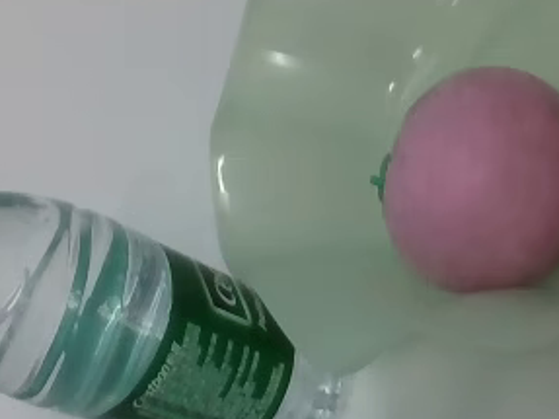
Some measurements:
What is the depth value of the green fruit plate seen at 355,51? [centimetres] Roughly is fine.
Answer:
about 43 cm
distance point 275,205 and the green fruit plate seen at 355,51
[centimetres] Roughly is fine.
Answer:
about 7 cm
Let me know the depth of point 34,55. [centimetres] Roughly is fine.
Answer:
about 67 cm
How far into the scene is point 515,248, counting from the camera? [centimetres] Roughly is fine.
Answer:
about 32 cm
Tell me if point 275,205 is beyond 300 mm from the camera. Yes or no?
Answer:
yes
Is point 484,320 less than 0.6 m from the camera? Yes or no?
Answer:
yes
